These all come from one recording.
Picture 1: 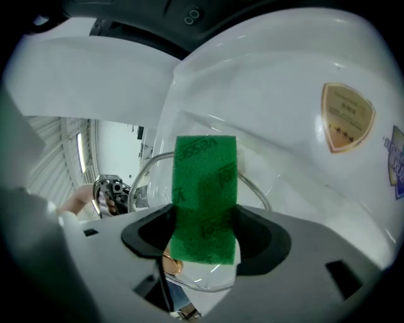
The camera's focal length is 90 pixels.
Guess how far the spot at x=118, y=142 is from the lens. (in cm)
around 293.3cm
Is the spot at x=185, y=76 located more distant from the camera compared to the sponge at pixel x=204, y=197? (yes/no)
yes
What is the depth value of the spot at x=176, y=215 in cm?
around 9.1cm
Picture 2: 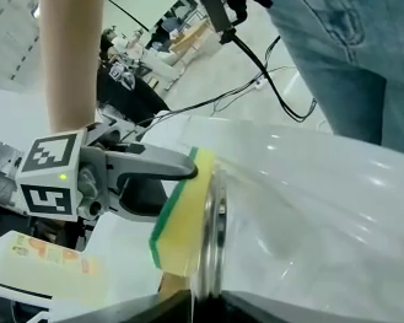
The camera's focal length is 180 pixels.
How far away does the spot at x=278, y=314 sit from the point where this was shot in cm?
around 5.7cm
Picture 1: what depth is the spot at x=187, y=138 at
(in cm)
around 9.9cm
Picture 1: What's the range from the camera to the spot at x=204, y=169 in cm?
around 9.6cm
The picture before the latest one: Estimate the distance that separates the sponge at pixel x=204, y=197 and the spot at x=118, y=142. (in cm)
around 436.8cm
